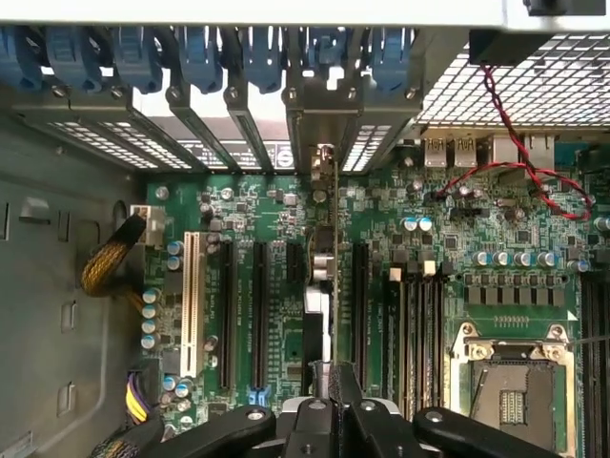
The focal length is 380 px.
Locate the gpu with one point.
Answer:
[327,277]

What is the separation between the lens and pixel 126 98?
0.131 m

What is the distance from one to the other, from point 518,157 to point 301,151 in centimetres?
12.6

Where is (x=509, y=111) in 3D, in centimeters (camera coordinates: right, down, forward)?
(10.0, -6.0, 18.1)

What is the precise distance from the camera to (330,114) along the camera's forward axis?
13.4 cm

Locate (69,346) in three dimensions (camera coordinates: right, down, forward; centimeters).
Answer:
(-11.2, 5.4, 17.6)

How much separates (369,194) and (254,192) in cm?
7.3

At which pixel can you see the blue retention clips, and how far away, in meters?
(327, 48), 0.119 meters

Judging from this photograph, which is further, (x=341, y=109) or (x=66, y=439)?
(x=66, y=439)

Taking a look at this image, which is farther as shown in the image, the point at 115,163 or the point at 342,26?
the point at 115,163

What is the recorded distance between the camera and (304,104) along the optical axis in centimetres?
13.0

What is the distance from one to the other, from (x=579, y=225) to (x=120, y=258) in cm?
26.7

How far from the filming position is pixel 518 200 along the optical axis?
0.237m

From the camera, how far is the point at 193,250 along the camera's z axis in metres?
0.225

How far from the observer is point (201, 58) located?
0.378 feet

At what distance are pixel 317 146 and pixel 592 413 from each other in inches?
9.21

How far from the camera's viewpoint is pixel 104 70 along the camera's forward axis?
12.8 centimetres

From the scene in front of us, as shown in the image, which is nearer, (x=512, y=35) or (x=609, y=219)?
(x=512, y=35)

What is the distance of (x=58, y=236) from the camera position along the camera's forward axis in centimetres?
16.8

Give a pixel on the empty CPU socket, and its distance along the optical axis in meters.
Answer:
(511,381), 0.229 meters
